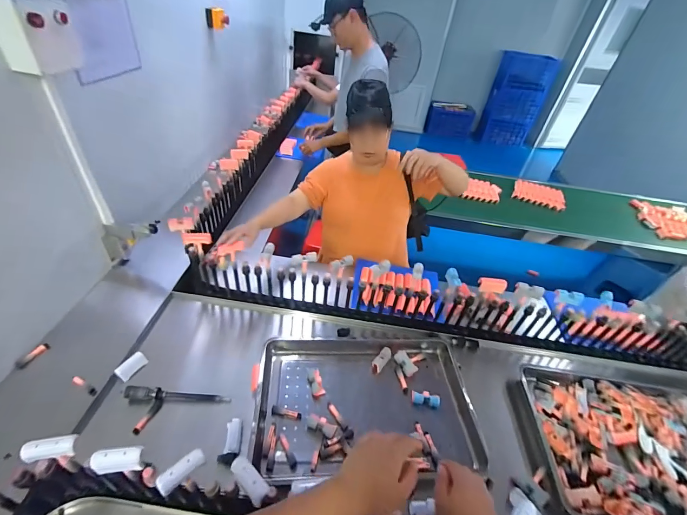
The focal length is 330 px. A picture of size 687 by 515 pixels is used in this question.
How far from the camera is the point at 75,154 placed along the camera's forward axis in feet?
3.221

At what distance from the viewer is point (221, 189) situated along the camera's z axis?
1.402 metres

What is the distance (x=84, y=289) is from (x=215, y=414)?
0.669 metres

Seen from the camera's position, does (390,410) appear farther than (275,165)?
No

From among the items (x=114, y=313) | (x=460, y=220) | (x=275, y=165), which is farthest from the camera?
(x=460, y=220)

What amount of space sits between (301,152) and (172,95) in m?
0.877

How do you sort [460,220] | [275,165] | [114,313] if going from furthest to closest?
[460,220]
[275,165]
[114,313]

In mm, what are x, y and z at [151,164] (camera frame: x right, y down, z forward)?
(-875, -424, 1474)

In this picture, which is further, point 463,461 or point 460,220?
point 460,220

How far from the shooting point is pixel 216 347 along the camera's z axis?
1.327 metres

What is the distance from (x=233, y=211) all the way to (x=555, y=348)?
1445 millimetres

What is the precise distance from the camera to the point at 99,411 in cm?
84.9

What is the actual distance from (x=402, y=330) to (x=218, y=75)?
1706mm

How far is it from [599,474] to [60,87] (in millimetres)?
1759

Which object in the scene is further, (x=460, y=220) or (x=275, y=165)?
(x=460, y=220)

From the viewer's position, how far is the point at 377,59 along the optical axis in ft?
5.715

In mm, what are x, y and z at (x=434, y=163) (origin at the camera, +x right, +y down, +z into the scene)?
(304, -317, 1101)

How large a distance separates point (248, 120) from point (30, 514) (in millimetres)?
2449

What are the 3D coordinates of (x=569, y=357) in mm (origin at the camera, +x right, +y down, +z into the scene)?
(894, 397, 1299)

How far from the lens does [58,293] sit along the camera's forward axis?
3.329 feet

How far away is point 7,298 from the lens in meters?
0.864

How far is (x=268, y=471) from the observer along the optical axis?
776mm

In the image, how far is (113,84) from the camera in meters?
1.199
